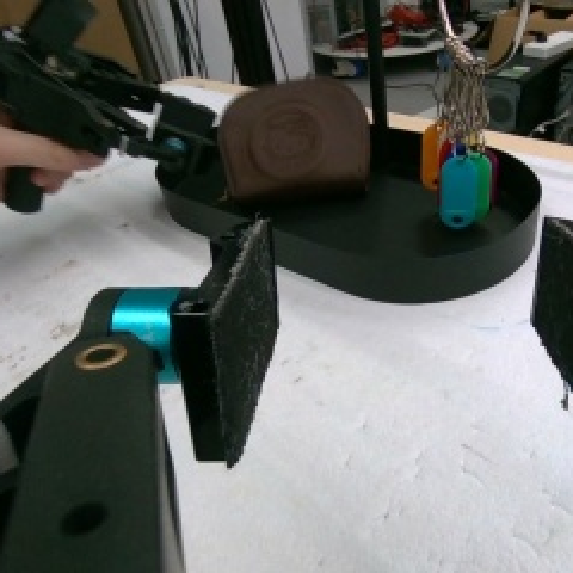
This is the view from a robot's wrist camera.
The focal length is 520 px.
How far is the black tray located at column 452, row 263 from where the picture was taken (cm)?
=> 26.8 cm
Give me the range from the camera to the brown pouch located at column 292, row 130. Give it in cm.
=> 35.3 cm
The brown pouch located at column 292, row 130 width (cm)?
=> 10.2 cm
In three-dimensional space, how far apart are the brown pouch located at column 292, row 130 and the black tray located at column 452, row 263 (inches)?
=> 6.2 in
